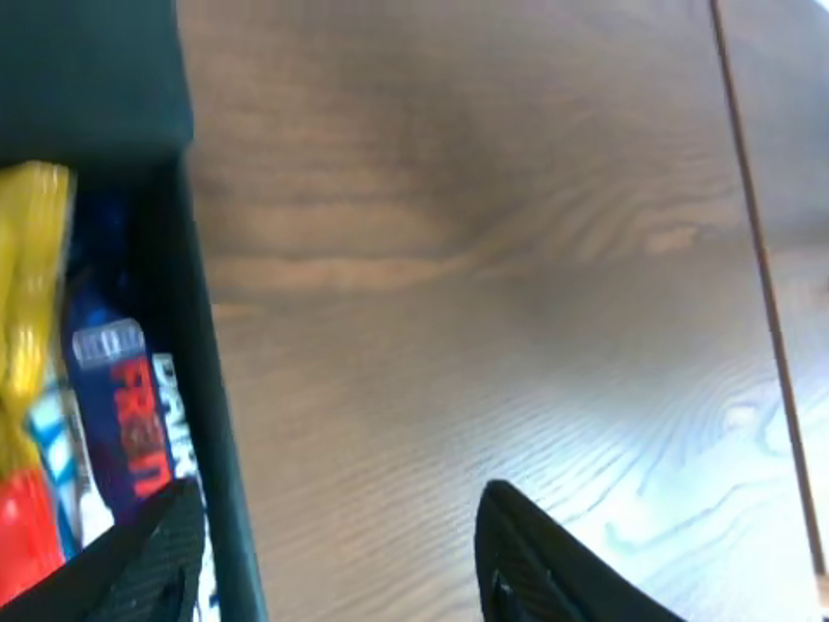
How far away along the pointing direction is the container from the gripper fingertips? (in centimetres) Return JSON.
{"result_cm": 6.0}

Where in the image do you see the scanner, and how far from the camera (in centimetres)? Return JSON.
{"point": null, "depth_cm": null}

